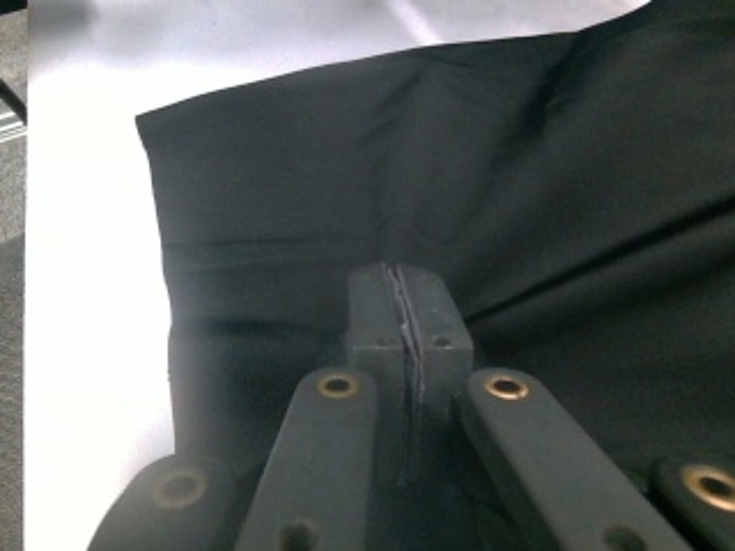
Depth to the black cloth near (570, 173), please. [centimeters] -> about 14.0 cm
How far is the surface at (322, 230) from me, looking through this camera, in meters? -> about 0.134 m
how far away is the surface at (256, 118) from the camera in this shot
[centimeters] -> about 16.2 cm
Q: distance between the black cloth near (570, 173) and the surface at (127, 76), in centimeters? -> about 15.2 cm
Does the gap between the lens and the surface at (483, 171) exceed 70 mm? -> yes
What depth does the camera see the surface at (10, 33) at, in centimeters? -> about 133.7 cm
